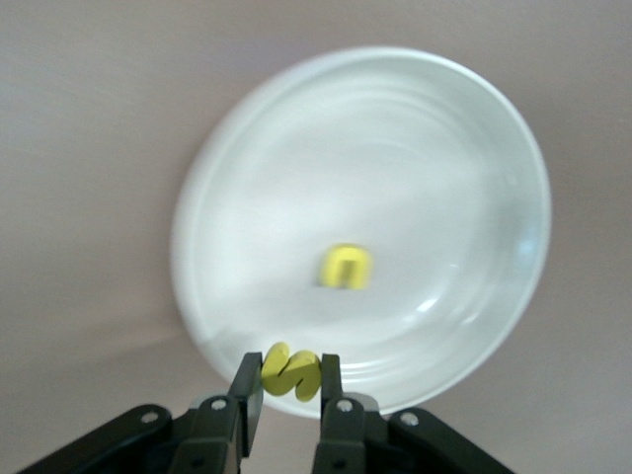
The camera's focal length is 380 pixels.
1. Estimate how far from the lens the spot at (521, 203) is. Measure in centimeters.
21 centimeters.
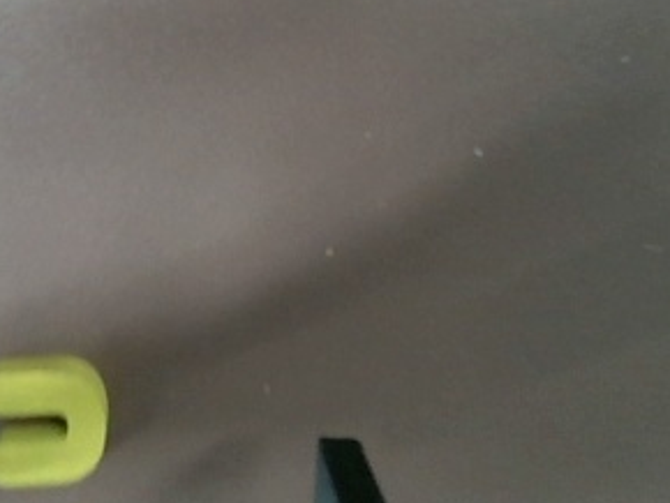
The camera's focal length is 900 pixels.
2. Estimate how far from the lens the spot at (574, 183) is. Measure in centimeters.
19 centimeters.
